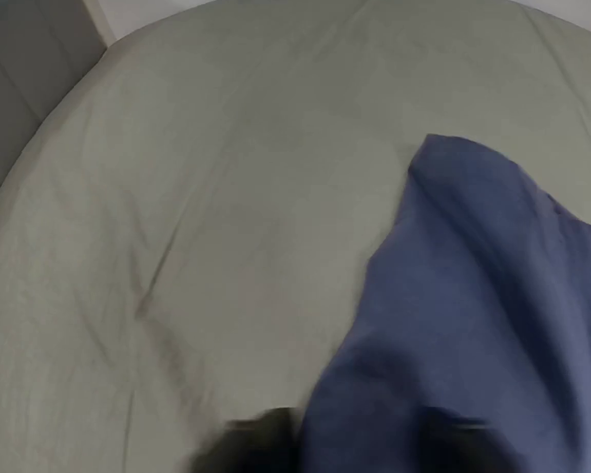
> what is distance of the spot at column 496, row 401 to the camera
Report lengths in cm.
11 centimetres
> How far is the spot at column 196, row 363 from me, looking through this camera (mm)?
125 millimetres
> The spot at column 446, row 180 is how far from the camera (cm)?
15 centimetres
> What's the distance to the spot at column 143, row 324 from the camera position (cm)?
14 centimetres
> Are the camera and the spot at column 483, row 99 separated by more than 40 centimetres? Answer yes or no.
no
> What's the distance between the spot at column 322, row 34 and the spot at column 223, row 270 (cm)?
29 centimetres
